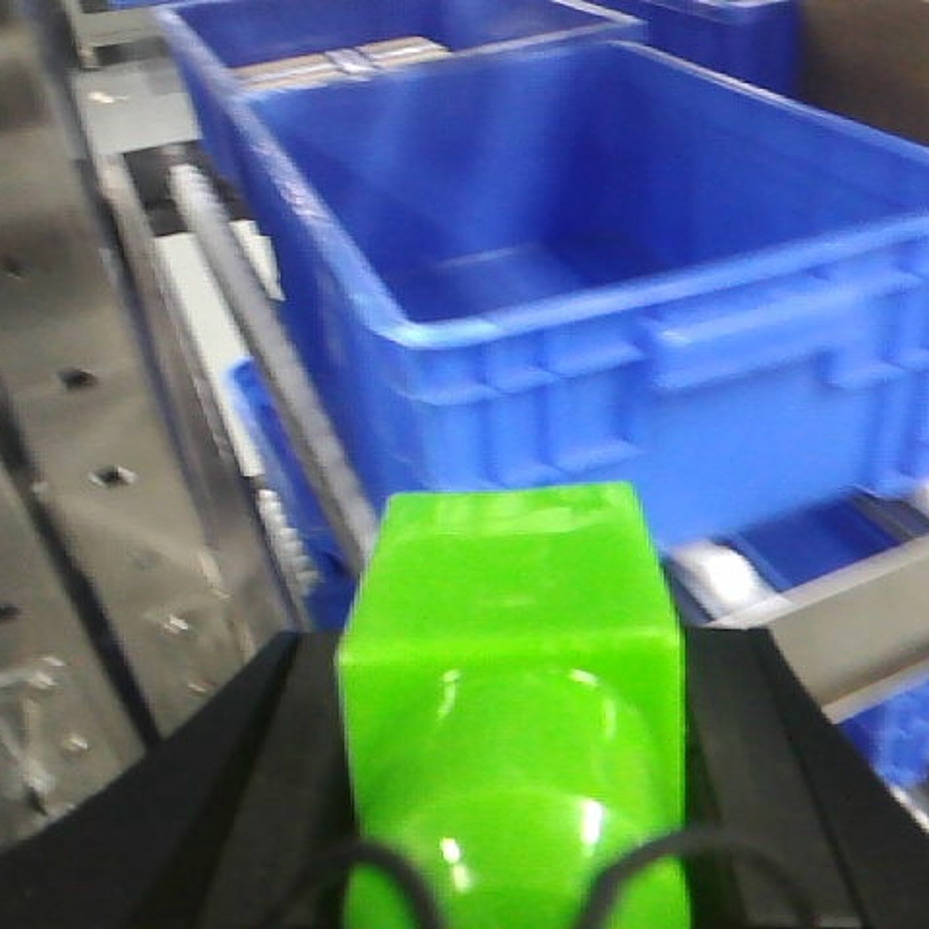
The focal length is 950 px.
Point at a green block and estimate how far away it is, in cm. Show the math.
Pixel: (513, 649)
Opposite edges: (345, 718), (682, 701)
Size in the image = sqrt((682 - 345)^2 + (718 - 701)^2) = 337 px
Actual size: about 3.3 cm
Depth = focal length * actual size / size in the image = 950 * 3.3 / 337 = 9.3 cm
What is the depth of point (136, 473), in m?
0.387
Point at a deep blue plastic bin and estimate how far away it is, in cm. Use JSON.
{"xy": [746, 39], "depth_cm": 85.5}
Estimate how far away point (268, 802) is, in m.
0.089
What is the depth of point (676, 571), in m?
0.503
